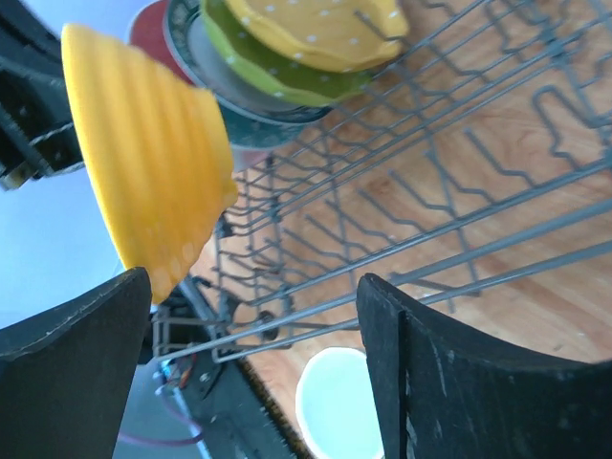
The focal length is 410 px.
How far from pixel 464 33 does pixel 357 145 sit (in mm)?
149

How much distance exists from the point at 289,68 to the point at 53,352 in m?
0.337

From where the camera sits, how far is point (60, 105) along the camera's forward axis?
0.695 ft

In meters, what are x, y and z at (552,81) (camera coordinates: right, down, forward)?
(0.203, -0.123, 0.356)

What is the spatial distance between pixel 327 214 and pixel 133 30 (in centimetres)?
28.5

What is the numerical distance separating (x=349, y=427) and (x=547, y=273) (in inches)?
7.56

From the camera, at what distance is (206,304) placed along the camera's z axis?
0.594 metres

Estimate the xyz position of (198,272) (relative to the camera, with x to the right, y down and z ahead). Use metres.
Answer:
(-0.171, 0.067, 0.637)

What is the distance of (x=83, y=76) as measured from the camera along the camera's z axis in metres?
0.130

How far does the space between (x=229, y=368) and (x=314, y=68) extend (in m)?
0.388

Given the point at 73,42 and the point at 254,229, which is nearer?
the point at 73,42

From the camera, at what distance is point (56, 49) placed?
212 millimetres

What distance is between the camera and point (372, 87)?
47.8 cm

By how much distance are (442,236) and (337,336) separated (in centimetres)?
15.2

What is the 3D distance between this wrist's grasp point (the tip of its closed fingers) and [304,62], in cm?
25.5

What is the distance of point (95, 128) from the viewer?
0.418ft

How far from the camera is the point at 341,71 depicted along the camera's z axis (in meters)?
0.363

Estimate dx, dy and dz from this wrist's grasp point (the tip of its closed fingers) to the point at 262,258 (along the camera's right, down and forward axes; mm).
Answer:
(-39, 21, 391)

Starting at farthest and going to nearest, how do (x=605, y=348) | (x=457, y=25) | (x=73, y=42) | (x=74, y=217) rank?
(x=74, y=217)
(x=457, y=25)
(x=605, y=348)
(x=73, y=42)

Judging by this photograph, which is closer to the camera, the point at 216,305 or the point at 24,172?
the point at 24,172

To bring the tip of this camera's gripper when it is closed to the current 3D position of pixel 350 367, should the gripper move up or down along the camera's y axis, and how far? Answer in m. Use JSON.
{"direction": "down", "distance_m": 0.085}

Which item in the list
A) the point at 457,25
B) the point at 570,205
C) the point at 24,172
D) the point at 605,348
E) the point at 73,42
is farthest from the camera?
the point at 457,25

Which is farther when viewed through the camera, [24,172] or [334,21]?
[334,21]

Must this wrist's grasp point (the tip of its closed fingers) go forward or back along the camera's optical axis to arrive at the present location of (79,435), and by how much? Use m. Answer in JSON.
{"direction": "back", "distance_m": 0.056}

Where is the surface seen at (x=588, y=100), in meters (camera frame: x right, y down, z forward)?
(0.217, -0.099, 0.335)

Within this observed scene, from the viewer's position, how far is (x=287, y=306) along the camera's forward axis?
48.6cm

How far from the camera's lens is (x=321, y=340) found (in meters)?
0.457
